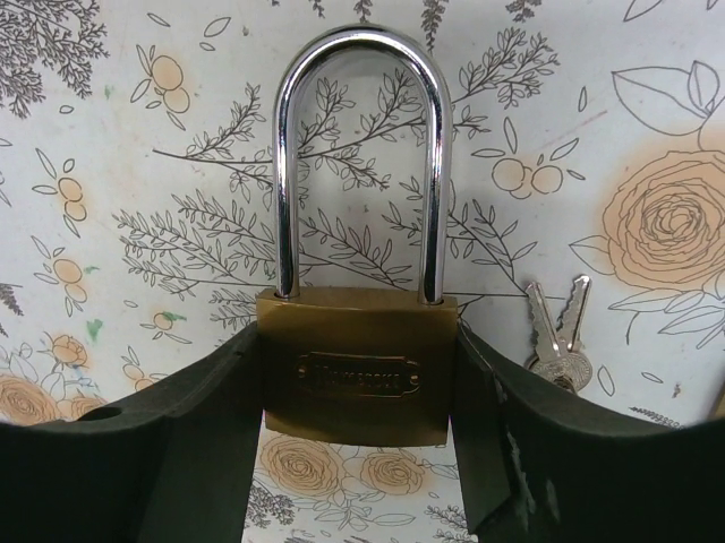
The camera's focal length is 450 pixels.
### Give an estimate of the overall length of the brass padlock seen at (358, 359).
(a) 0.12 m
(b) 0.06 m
a

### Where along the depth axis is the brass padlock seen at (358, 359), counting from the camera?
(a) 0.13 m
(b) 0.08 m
a

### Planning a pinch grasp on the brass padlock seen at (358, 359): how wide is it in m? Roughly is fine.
0.05 m

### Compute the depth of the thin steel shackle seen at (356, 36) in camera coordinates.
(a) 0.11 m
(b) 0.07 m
a

